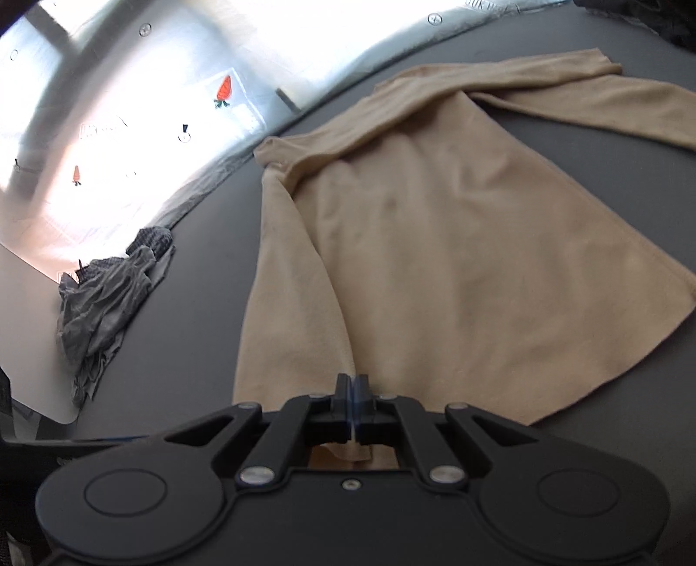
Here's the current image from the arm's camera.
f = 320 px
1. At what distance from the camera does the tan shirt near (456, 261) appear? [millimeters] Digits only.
188
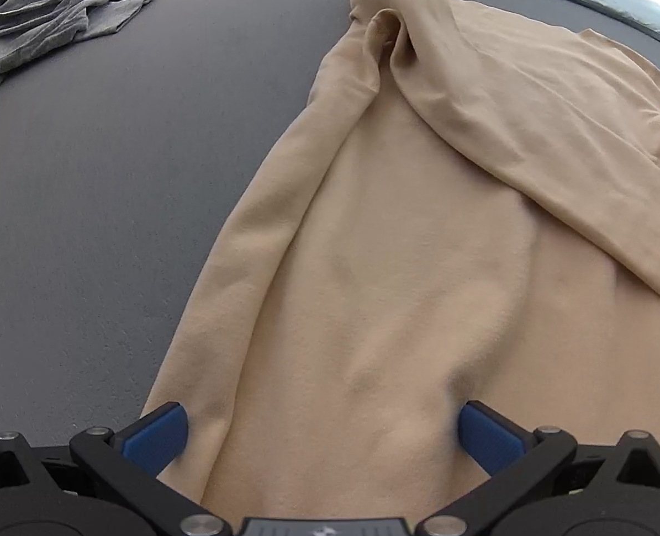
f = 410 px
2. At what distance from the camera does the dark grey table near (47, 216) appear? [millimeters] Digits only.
213
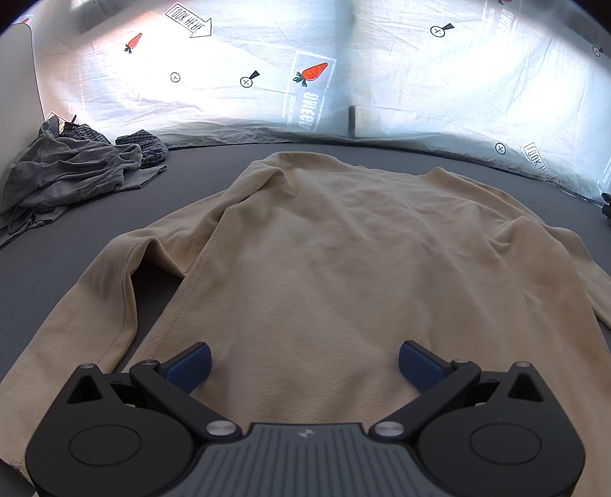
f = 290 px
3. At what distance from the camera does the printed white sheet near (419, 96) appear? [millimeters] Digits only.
460
